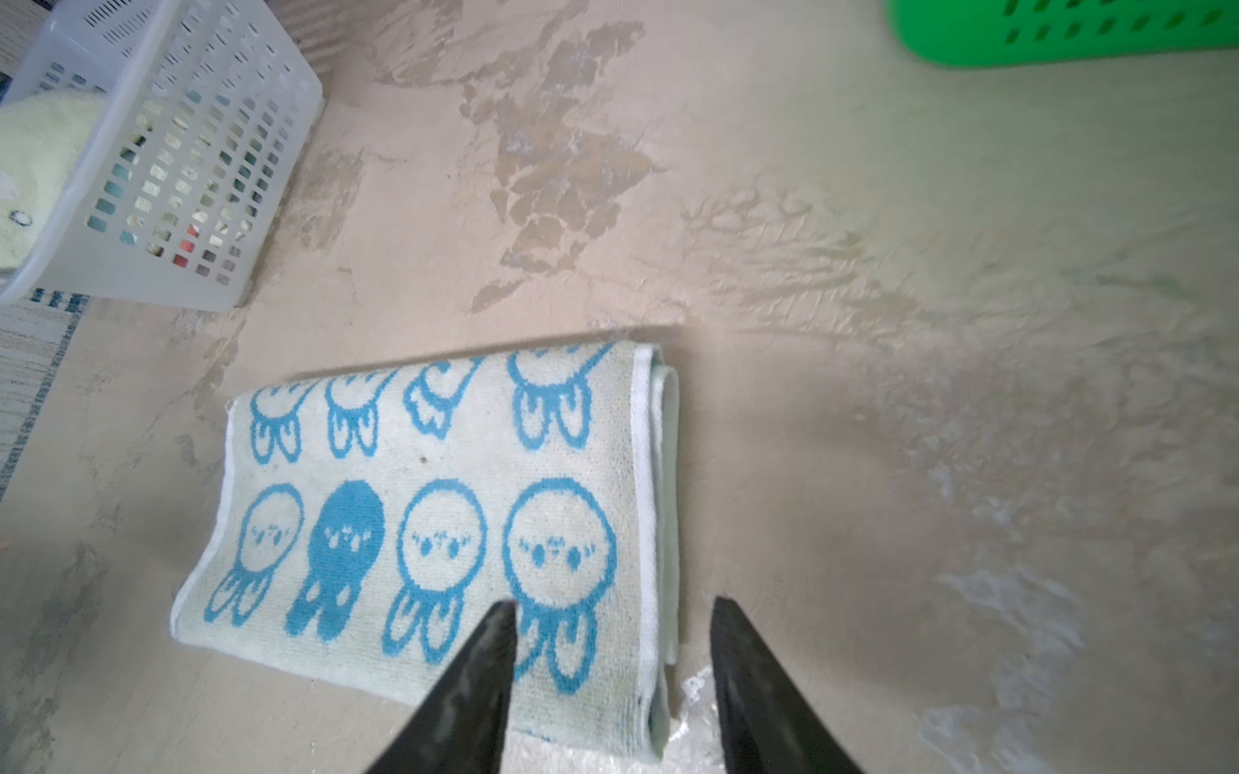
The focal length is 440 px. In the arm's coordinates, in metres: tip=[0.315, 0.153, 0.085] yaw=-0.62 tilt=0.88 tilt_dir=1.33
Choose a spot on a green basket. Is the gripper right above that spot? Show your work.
Green basket: pixel (965, 33)
Spot straight below the gripper: (690, 595)
Offset right in the image ≈ 0.111 m
Offset up in the image ≈ 0.169 m
Image right, in the arm's axes = (cos(yaw), sin(yaw)) = (cos(-0.62), sin(-0.62)) = (0.814, -0.581)
Image up, in the arm's axes = (-sin(yaw), cos(yaw)) = (0.581, 0.814)
Move = offset right × image right + offset up × image up = 0.111 × (0.814, -0.581) + 0.169 × (0.581, 0.814) = (0.189, 0.073) m
Target = tip + move = (0.315, 0.153) + (0.189, 0.073) = (0.504, 0.226) m
Length of the move = √(0.189² + 0.073²) = 0.203 m
Lined up (within 0.02 m)? 0.203 ≥ 0.02, so no
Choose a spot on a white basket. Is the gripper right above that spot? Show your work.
White basket: pixel (157, 227)
Spot straight below the gripper: (690, 595)
Offset right in the image ≈ -0.306 m
Offset up in the image ≈ 0.192 m
Image right, in the arm's axes = (cos(yaw), sin(yaw)) = (cos(-0.62), sin(-0.62)) = (0.814, -0.581)
Image up, in the arm's axes = (-sin(yaw), cos(yaw)) = (0.581, 0.814)
Move = offset right × image right + offset up × image up = -0.306 × (0.814, -0.581) + 0.192 × (0.581, 0.814) = (-0.138, 0.334) m
Target = tip + move = (0.315, 0.153) + (-0.138, 0.334) = (0.177, 0.487) m
Length of the move = √((-0.138)² + 0.334²) = 0.361 m
Lined up (within 0.02 m)? 0.361 ≥ 0.02, so no
